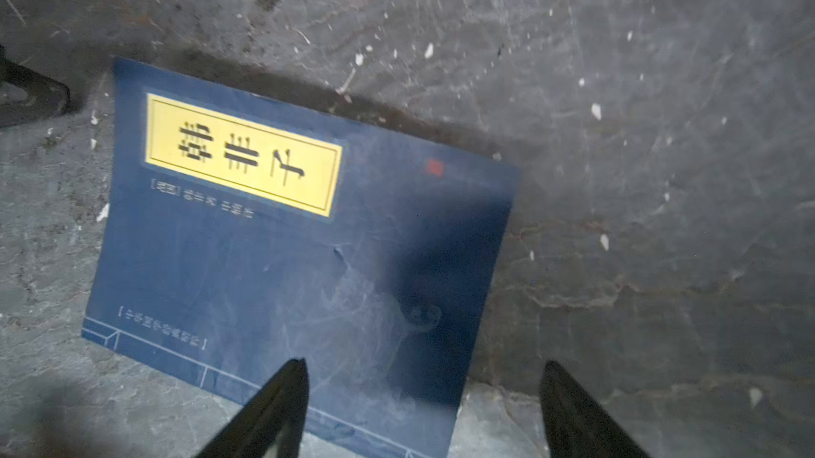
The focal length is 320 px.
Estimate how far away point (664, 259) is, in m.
0.141
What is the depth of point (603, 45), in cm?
15.5
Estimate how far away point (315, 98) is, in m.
0.169
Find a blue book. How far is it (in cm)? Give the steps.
Pixel: (304, 234)
Opposite edges: (107, 224), (478, 324)
Apparent size = √((478 - 107)² + (324 - 224)²) = 384 px
Actual size ≈ 18.4 cm
Depth = focal length · actual size / apparent size = 320 · 18.4 / 384 = 15.3 cm
